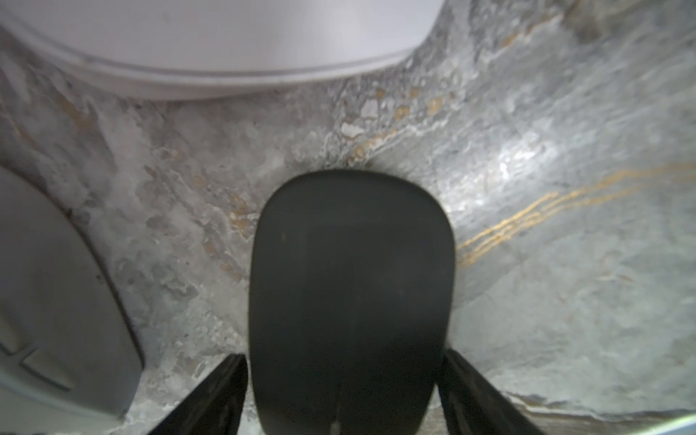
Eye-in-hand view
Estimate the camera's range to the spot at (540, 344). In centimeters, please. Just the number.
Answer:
9
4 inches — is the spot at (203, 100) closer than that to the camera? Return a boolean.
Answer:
true
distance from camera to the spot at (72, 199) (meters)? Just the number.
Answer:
0.08
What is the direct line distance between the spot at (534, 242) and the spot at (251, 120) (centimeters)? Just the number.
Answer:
9
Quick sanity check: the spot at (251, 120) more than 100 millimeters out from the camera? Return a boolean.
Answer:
false
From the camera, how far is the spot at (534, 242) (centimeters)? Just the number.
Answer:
7
